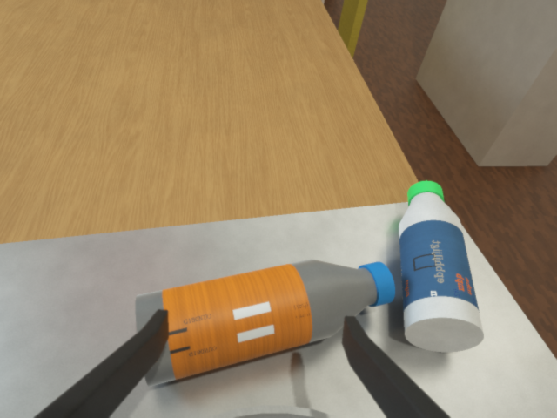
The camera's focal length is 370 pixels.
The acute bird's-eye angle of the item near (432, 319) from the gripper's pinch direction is 80°.
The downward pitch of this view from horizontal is 47°.
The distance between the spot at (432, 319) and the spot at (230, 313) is 12.7 centimetres.
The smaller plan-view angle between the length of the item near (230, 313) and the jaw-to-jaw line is 18°.
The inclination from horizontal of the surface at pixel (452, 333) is 90°.
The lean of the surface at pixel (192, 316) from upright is 78°.
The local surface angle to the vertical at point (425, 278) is 47°.
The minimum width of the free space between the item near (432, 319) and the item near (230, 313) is 0.9 centimetres.
